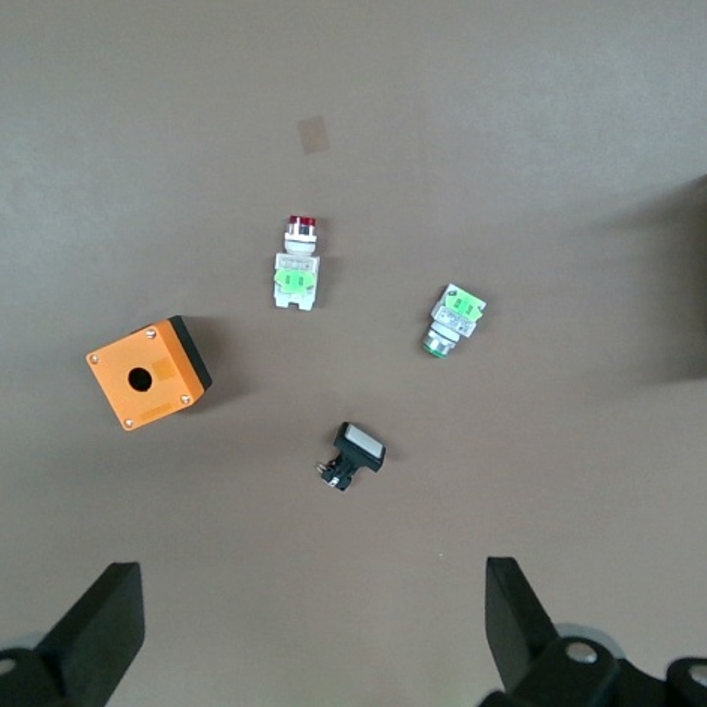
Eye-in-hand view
the orange box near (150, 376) lateral offset relative to the gripper: Left 170 millimeters.
distance from camera to the orange box: 512 millimeters.
